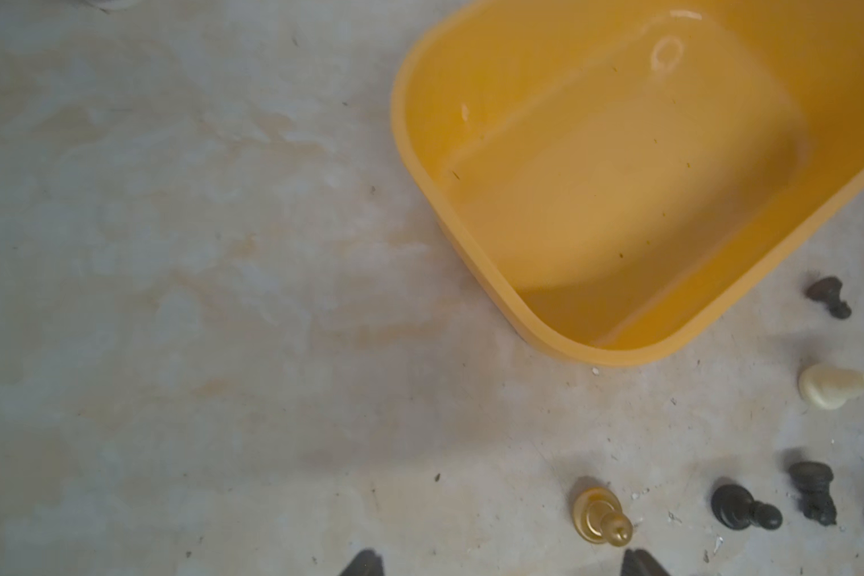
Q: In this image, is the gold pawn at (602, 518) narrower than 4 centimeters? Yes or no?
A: Yes
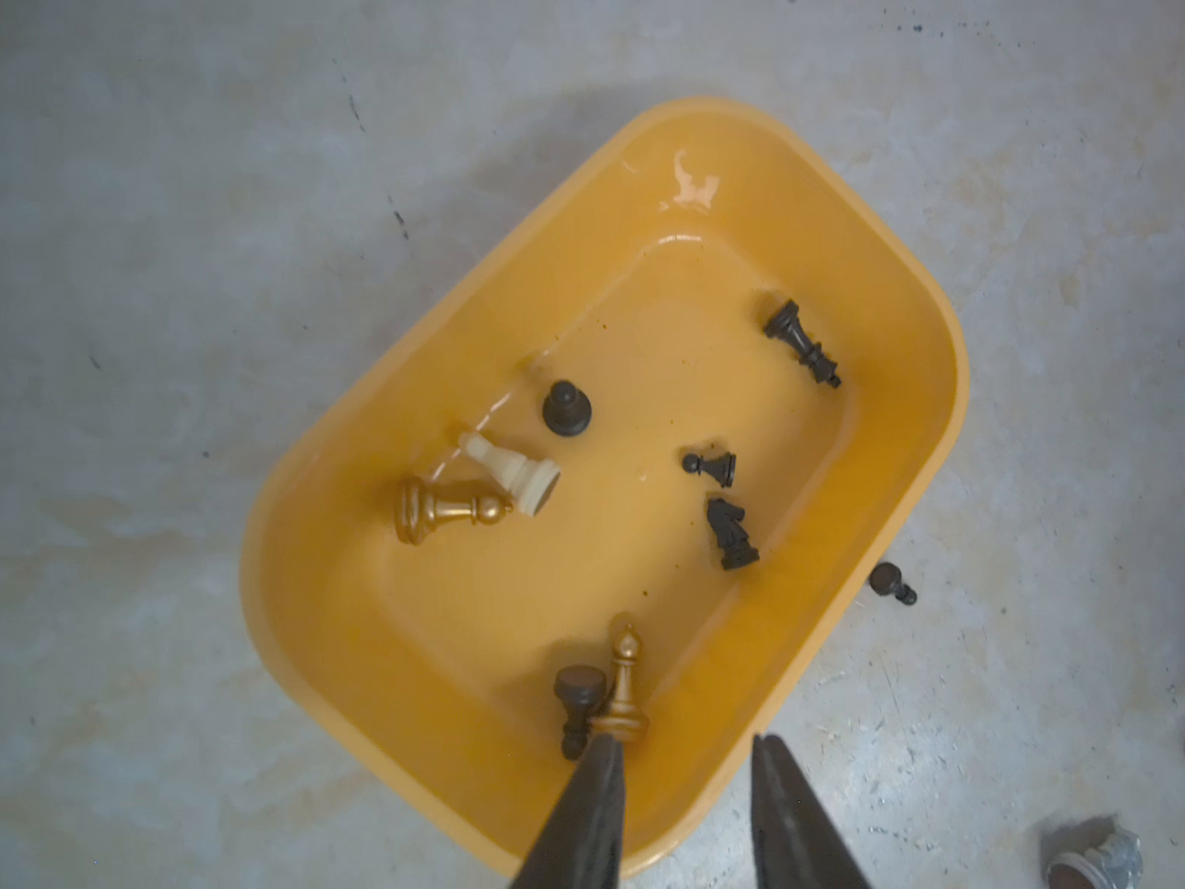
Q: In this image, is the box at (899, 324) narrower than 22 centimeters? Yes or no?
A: Yes
